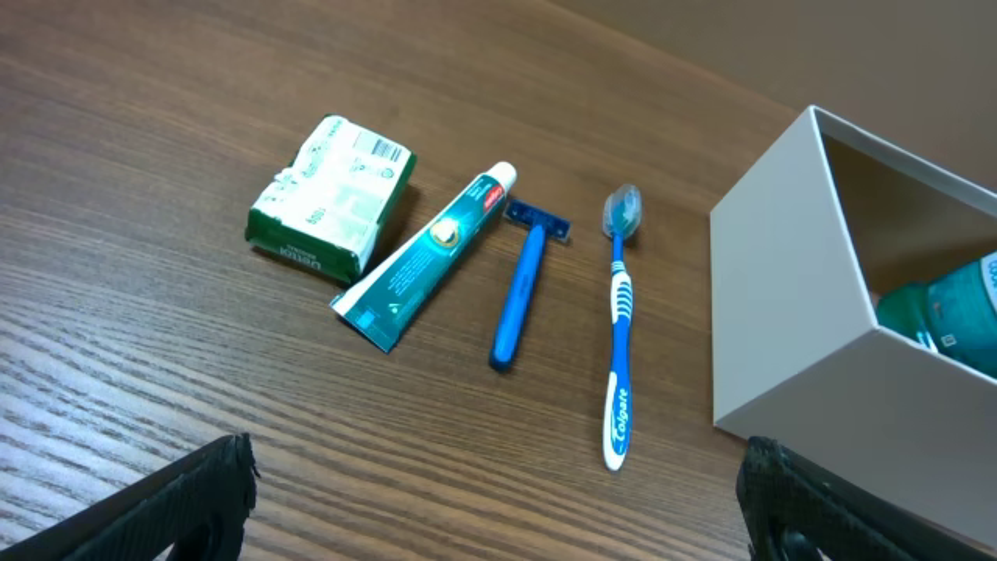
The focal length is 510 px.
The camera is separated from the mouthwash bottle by 12.5 inches.
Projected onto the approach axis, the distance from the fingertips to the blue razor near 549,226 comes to 8.8 inches.
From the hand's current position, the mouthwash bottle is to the right.
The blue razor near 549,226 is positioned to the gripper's right.
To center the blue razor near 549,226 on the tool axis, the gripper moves 1.2 inches right and 1.4 inches down.
